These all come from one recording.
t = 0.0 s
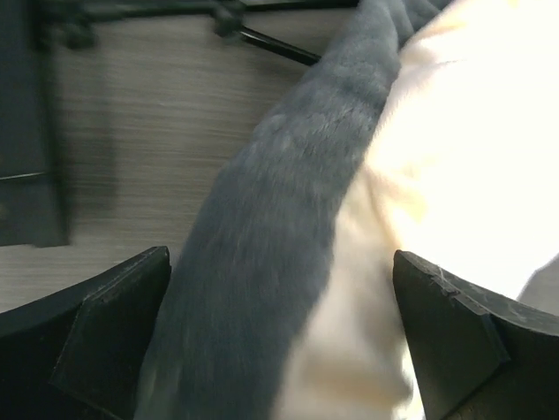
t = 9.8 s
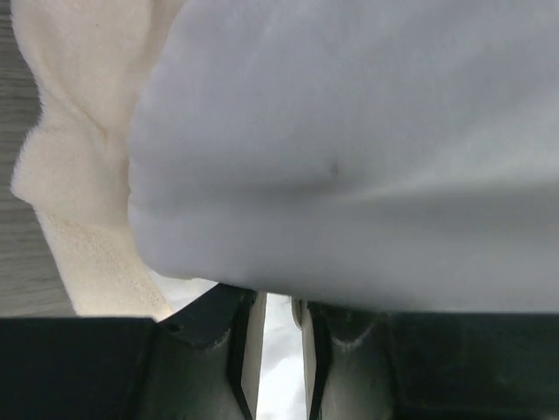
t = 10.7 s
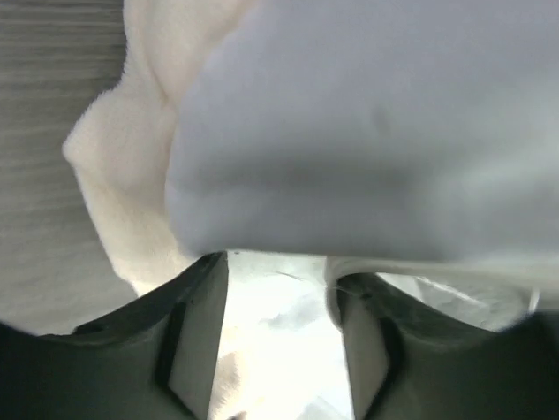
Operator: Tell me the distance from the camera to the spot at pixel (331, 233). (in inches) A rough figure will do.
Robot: approximately 6 inches
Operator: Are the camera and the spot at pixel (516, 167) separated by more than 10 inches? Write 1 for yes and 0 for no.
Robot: 0
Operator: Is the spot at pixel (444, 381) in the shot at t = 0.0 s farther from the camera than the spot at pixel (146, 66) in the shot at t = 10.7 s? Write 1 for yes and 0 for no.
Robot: 0
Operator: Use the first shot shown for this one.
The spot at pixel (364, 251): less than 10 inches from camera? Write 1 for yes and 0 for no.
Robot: 1
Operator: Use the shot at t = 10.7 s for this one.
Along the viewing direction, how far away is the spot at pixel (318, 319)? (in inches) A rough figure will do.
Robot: approximately 8 inches
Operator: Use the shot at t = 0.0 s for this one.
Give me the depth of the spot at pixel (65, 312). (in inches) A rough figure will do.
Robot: approximately 3 inches
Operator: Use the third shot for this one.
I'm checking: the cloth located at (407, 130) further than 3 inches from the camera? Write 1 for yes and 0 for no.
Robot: 1
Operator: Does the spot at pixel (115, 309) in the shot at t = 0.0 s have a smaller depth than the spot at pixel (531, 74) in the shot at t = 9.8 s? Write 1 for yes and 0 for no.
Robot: 1
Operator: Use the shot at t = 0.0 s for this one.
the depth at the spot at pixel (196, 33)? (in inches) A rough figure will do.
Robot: approximately 15 inches
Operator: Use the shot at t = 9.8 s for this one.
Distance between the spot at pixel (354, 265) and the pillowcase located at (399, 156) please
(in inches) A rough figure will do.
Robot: approximately 2 inches
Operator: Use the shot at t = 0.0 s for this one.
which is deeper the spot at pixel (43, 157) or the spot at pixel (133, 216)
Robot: the spot at pixel (133, 216)
